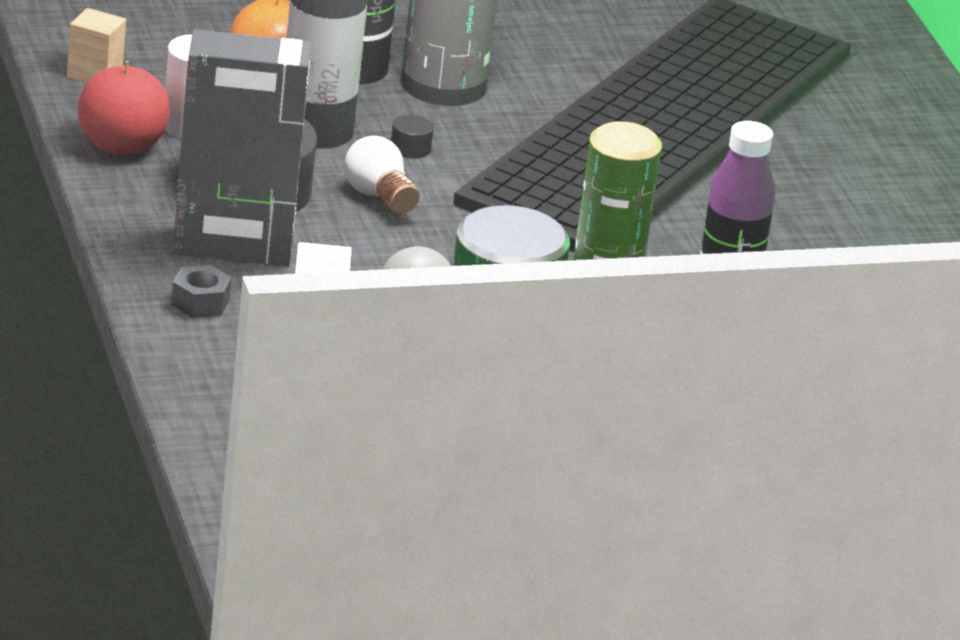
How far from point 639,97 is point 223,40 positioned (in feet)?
1.474

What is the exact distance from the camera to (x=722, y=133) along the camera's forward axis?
11.418 ft

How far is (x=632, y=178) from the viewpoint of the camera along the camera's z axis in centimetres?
320.0

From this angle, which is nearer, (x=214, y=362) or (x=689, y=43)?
(x=214, y=362)

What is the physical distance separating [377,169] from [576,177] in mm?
166

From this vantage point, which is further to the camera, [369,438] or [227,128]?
[227,128]

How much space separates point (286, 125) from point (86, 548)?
96.5 cm

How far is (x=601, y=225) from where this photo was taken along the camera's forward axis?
3223 millimetres

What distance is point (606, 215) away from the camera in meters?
3.217

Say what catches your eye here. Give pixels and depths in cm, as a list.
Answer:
- can [618, 192]: 320.6 cm
- keyboard [669, 98]: 351.7 cm

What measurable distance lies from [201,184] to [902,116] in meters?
0.651

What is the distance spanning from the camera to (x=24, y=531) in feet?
13.259

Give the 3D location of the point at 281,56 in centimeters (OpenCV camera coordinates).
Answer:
(-14.5, -19.2, 318.4)

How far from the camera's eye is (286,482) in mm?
2767

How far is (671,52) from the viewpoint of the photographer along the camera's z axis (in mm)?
3586

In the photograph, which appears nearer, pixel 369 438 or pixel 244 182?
pixel 369 438

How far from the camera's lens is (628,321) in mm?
2770

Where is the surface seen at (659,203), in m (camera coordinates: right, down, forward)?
(0.139, -0.090, 3.385)
